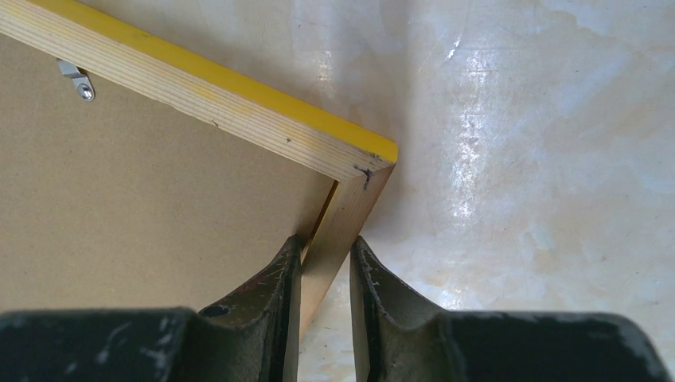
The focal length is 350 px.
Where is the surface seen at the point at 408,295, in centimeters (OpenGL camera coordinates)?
(1.7, -2.5, -8.3)

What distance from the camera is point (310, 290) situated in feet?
0.508

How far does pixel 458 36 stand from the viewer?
113 millimetres

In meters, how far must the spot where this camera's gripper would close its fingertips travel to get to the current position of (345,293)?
0.040

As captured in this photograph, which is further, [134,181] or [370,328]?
[134,181]

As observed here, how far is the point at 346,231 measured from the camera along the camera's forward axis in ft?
0.449

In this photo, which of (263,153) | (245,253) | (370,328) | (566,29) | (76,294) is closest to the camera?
(370,328)

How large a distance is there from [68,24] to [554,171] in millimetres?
180

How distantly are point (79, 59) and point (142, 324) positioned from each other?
4.99 inches

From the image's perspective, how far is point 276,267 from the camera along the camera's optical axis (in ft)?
0.336

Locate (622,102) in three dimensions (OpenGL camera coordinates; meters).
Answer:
(0.095, 0.030, -0.114)

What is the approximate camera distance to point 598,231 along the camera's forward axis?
0.137 metres

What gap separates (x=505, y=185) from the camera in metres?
0.134

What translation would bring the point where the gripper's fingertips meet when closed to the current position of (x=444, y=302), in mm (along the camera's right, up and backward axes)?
(56, -33, -18)

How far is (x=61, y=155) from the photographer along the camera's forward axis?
0.159 meters

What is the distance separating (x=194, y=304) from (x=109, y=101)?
0.111 metres

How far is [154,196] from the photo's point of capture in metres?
0.159

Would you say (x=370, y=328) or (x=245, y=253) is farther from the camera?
(x=245, y=253)

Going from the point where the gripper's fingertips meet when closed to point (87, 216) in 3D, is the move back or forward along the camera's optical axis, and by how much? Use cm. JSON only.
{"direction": "forward", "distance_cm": 2.3}

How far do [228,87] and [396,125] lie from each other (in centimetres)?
6.2

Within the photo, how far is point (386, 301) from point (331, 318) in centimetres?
11.6

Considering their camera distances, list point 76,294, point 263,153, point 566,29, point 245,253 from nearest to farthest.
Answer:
point 566,29
point 263,153
point 245,253
point 76,294

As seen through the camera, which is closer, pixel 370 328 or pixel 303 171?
pixel 370 328

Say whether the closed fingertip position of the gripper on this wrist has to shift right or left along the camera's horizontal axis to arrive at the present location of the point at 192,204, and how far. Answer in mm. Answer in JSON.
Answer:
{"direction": "left", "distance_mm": 63}

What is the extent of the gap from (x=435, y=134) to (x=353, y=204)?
0.133 feet

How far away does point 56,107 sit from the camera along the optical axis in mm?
148

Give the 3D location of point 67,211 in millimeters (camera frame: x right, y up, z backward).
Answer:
(-138, -9, -173)
